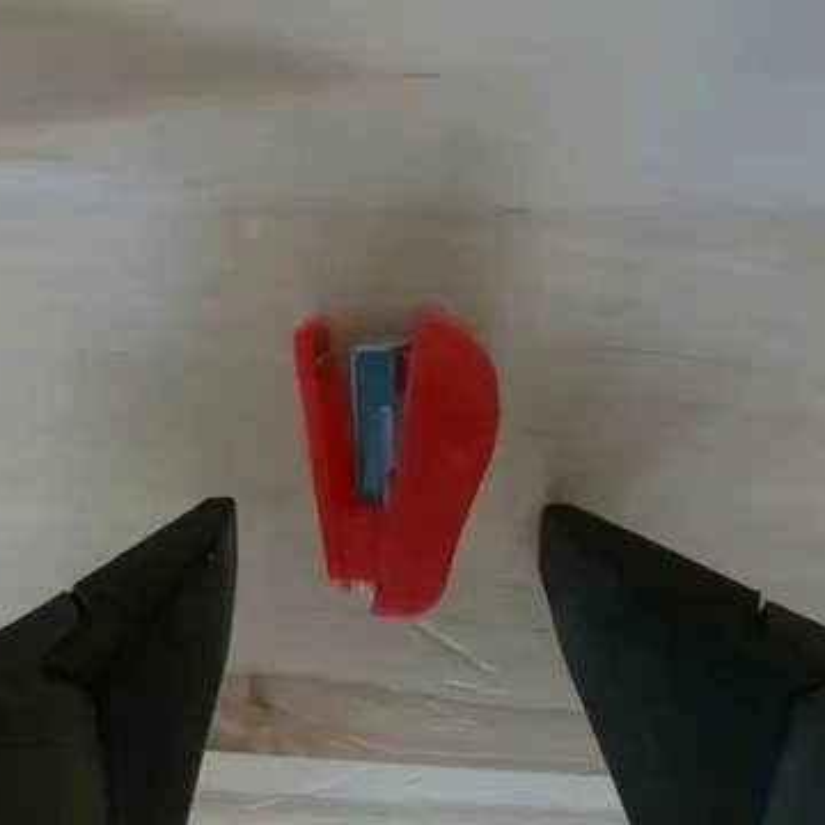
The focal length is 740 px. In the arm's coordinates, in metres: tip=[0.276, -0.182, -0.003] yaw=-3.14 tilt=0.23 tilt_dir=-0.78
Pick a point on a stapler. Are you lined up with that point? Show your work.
Stapler: at (393, 466)
Where the gripper would land: (404, 549)
Gap right in the picture ≈ -0.001 m
Gap up in the picture ≈ 0.016 m
Picture right, in the arm's axes = (cos(yaw), sin(yaw)) = (cos(-3.14), sin(-3.14)) = (-1.000, -0.002)
Picture up, in the arm's axes = (-sin(yaw), cos(yaw)) = (0.002, -1.000)
Move = gap right · picture right + gap up · picture up = -0.001 · (-1.000, -0.002) + 0.016 · (0.002, -1.000) = (0.001, -0.016) m
Goal = tip + move = (0.276, -0.182) + (0.001, -0.016) = (0.277, -0.198) m
Length of the move = √(0.001² + (-0.016)²) = 0.016 m
Lined up (within 0.02 m)? 0.016 < 0.02, so yes
